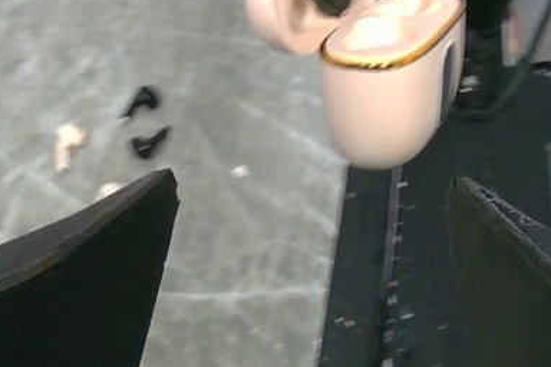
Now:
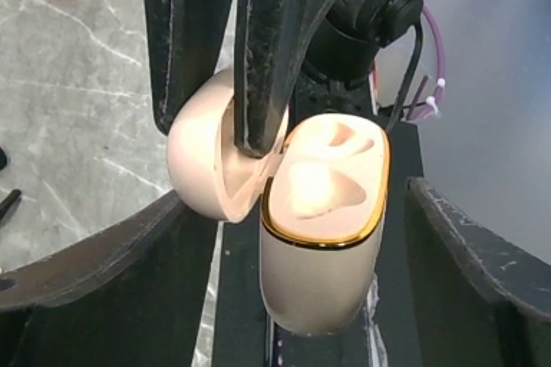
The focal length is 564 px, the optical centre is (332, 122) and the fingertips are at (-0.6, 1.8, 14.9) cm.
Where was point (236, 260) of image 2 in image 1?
[358, 203]
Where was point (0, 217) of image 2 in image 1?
[153, 148]
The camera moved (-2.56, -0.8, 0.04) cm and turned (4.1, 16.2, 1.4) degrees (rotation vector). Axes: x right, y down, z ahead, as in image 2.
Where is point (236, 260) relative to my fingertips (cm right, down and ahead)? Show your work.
In image 1: (358, 203)
Lens distortion: small
With the camera's turn undone = (358, 203) rotated by (-4.1, -16.2, -1.4) degrees = (198, 249)
Parallax in x = 198 - 236 = -38 px
Pixels from centre = 198 - 332 = -134 px
Depth = (focal length * move right - pixels from centre * move ahead) / parallax = (564 * (-2.56) - (-134) * 0.04) / (-38) = (-1443.84 - (-5.36)) / (-38) = -1438.48 / (-38) = 37.9 cm
Right of the camera = (x - centre x) * depth / focal length = (236 - 332) * 37.9 / 564 = -6.5 cm
Down from the camera = (y - centre y) * depth / focal length = (260 - 122) * 37.9 / 564 = 9.3 cm
Offset = (right, down, depth) - fingertips = (-6.5, 9.3, 37.9) - (-0.6, 1.8, 14.9) = (-5.9, 7.5, 23.0) cm
Between the fingers? no
